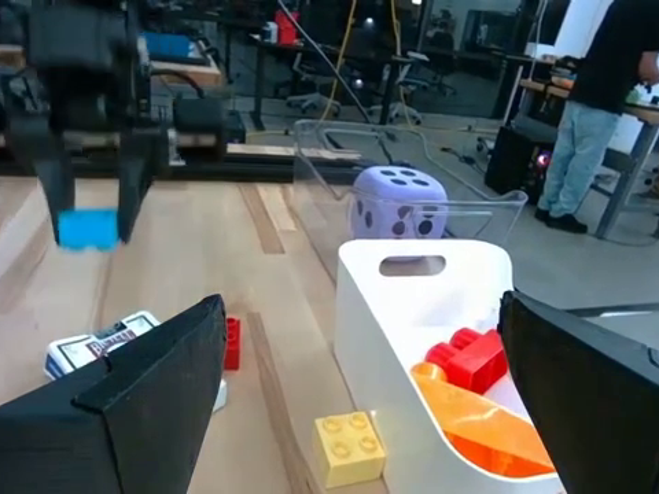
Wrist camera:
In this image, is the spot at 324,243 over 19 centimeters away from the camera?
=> yep
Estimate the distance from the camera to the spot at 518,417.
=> around 25.5 centimeters
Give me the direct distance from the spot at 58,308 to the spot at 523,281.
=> around 225.8 centimeters
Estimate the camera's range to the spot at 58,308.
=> around 33.6 centimeters
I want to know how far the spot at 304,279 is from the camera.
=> around 42.3 centimeters
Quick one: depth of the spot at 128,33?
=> around 27.1 centimeters
